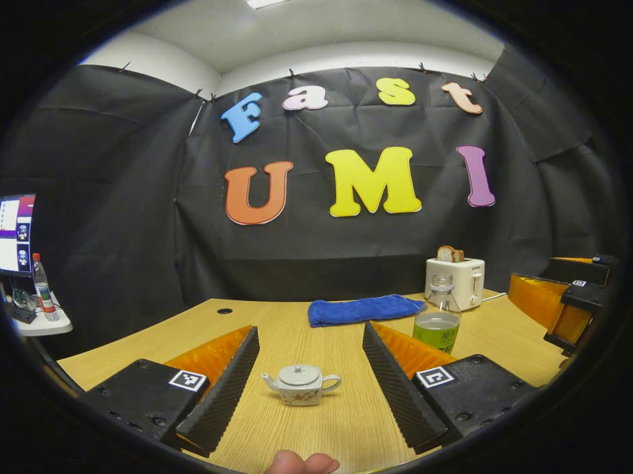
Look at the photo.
**Camera distance of point (267, 146) in cm?**
84.7

**Camera distance of point (225, 291) in cm?**
80.7

**Camera distance of point (164, 141) in cm?**
73.7

**Camera distance of point (417, 210) in cm?**
68.8

**Camera distance of point (287, 119) in cm?**
84.1

**Camera distance of point (290, 125) in cm?**
83.6

**Say the depth of point (326, 318). Measure in cm.**
51.5

